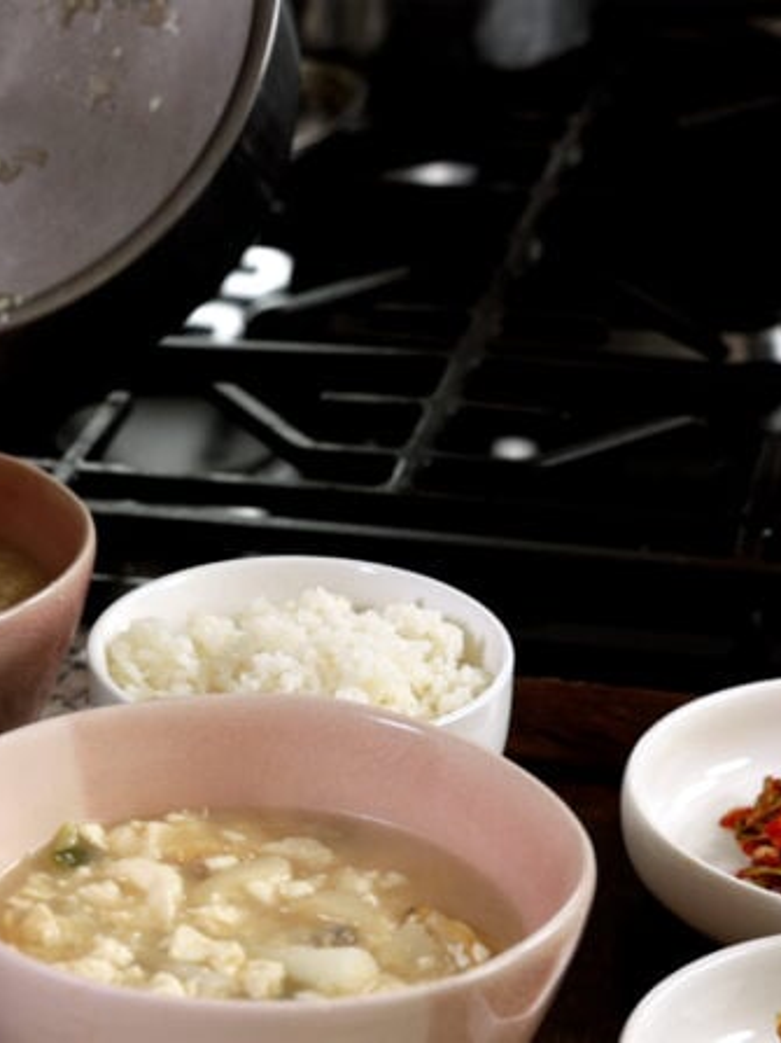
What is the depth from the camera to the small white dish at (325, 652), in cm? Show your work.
Edge pixels: (93, 622), (514, 677)
True size across the line of sight: about 13.9 cm
Size in the image = sqrt((514 - 93)^2 + (677 - 622)^2) = 425 px
Focal length: about 3710 px
Depth = focal length * true size / size in the image = 3710 * 13.9 / 425 = 121.3 cm
